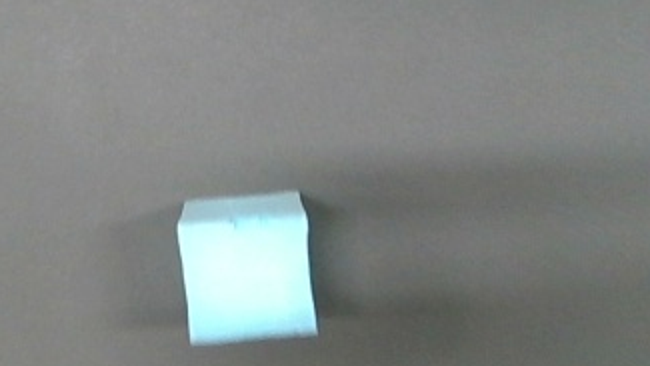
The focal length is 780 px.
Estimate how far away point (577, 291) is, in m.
0.422
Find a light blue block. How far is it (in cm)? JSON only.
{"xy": [243, 245], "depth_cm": 35.8}
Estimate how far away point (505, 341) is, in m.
0.429
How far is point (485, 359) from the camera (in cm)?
43.2
